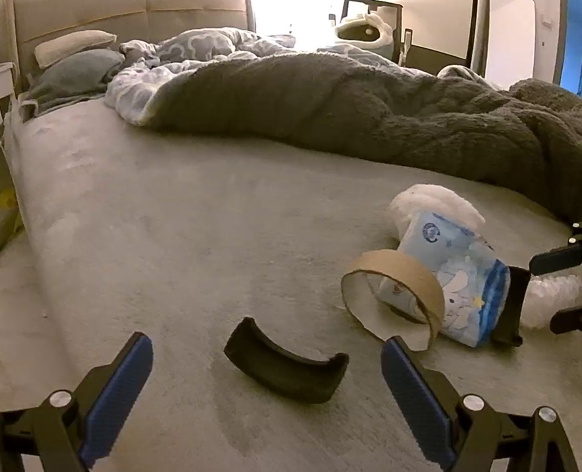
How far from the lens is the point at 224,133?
36.7 centimetres

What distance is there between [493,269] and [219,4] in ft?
6.662

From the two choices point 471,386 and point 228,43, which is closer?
point 471,386

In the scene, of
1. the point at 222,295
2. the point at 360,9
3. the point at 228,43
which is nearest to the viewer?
the point at 222,295

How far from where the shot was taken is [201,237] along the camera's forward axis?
209 millimetres

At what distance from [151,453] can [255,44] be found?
160.2 centimetres

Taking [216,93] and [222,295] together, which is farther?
[216,93]

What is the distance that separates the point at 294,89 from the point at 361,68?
9.6 cm

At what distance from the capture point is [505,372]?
12.8cm

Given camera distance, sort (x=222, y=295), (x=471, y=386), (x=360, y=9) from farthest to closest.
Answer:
(x=360, y=9) > (x=222, y=295) > (x=471, y=386)

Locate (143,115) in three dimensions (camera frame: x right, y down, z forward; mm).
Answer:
(-198, -170, 362)

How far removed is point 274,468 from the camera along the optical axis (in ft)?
0.321

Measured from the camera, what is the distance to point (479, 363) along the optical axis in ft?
0.441

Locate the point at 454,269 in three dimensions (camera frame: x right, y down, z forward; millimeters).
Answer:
(93, 17, 154)

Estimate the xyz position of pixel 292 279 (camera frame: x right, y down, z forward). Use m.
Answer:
(0.001, 0.026, 0.181)

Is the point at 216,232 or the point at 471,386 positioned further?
the point at 216,232

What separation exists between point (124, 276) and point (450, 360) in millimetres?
203

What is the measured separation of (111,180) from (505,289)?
353mm

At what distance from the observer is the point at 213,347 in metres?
0.142

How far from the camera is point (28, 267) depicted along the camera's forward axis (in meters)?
0.709

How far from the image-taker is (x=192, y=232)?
0.701 feet

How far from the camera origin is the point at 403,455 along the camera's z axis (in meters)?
0.099

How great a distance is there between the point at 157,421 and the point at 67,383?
58.4cm
